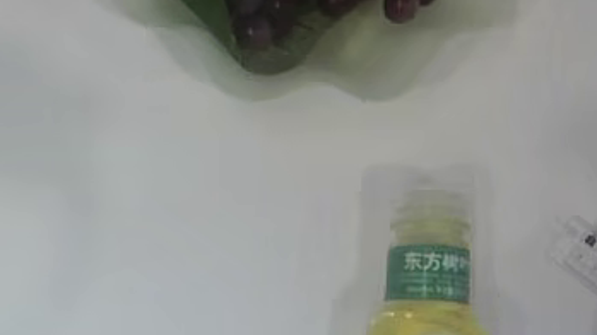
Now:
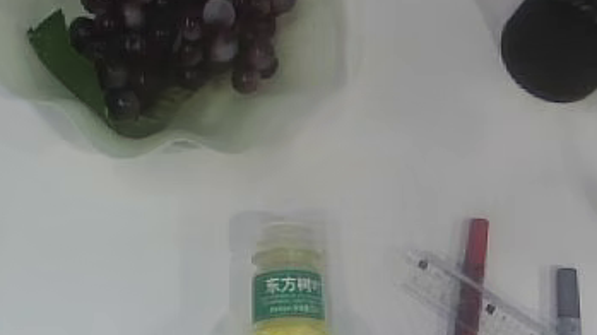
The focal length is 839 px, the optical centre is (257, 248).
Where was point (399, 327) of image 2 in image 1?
[553, 311]
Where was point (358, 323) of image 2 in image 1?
[505, 303]
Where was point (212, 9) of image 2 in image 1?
out of view
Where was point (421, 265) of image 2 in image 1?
[588, 241]
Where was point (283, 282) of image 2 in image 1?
[425, 259]
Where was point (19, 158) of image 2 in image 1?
[133, 87]
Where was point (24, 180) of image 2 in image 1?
[138, 113]
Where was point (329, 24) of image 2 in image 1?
out of view
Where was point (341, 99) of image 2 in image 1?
[508, 33]
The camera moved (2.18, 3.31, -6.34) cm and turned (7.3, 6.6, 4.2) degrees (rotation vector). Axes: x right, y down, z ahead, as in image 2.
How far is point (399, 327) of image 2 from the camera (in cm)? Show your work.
Match in image 1: (553, 311)
Lens distortion: small
With the camera's turn undone = (553, 311) rotated by (-7.3, -6.6, -4.2) degrees = (459, 398)
Parallax in y = 398 - 327 = 71 px
Pixels from centre = 398 - 248 = 150 px
Depth = (focal length * move down - pixels from centre * move ahead) / parallax = (839 * 3.31 - 150 * (-6.34)) / 71 = (2777.09 - (-951)) / 71 = 3728.09 / 71 = 52.5 cm
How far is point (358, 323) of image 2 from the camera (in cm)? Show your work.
Match in image 1: (505, 303)
Lens distortion: small
With the camera's turn undone = (505, 303) rotated by (-7.3, -6.6, -4.2) degrees = (413, 394)
Parallax in y = 394 - 323 = 71 px
Pixels from centre = 394 - 248 = 146 px
Depth = (focal length * move down - pixels from centre * move ahead) / parallax = (839 * 3.31 - 146 * (-6.34)) / 71 = (2777.09 - (-925.64)) / 71 = 3702.73 / 71 = 52.2 cm
